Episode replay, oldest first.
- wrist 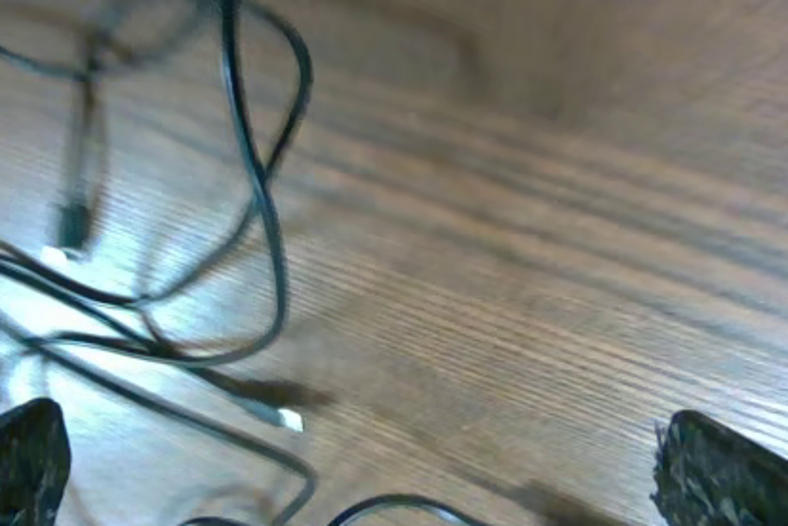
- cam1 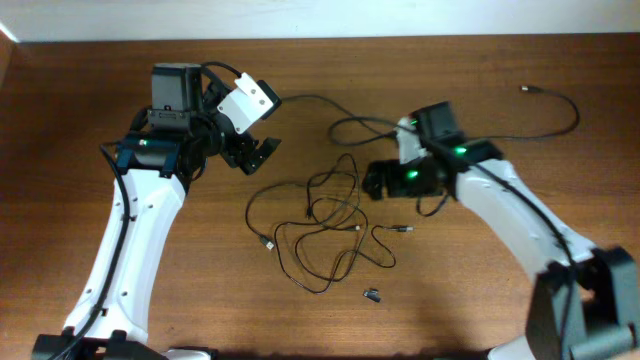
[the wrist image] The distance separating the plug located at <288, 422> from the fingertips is 12 centimetres.
